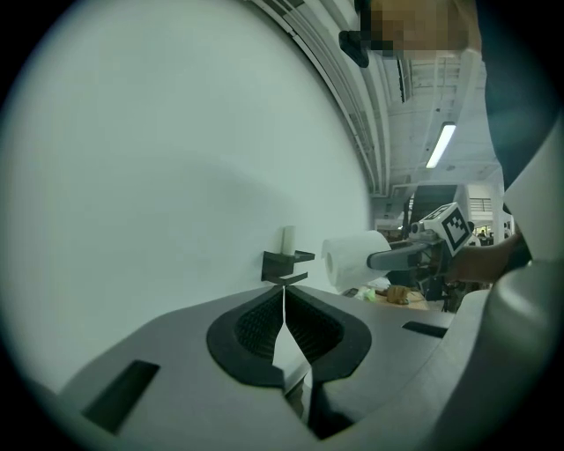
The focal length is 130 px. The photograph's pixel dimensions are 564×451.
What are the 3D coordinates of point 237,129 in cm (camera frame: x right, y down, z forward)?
(-12.2, -26.8, 31.0)

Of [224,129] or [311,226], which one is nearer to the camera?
[224,129]

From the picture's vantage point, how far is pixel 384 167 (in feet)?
7.12

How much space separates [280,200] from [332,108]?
1353mm

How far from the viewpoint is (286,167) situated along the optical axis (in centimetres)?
47.9

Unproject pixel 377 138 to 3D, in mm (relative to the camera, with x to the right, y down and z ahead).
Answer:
(1336, -1220, 1420)

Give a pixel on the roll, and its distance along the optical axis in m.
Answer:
(354, 260), 0.196 m

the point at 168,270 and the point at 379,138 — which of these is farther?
the point at 379,138

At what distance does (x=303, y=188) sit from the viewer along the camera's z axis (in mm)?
571

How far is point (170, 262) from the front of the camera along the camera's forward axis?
207mm

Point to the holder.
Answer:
(285, 265)

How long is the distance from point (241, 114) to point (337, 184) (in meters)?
0.87

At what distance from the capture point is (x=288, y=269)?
0.49 metres

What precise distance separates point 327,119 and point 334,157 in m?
0.34

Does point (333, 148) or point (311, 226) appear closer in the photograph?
point (311, 226)

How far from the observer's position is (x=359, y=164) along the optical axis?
2.00 metres

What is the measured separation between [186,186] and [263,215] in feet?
0.72

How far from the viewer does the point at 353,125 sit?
1.27 metres

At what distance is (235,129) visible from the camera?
1.002 feet
